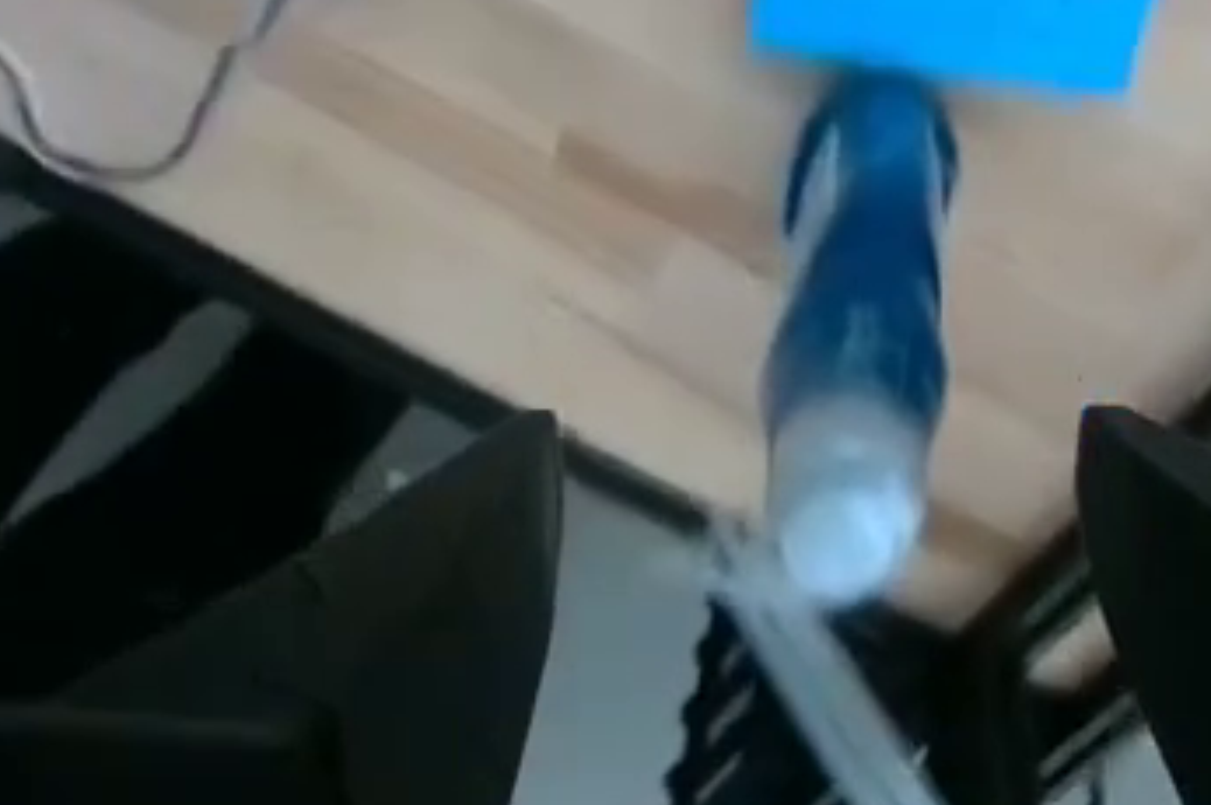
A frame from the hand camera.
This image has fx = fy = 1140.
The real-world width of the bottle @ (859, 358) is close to 3.5 centimetres.
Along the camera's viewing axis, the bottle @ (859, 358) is 22.7 centimetres out.
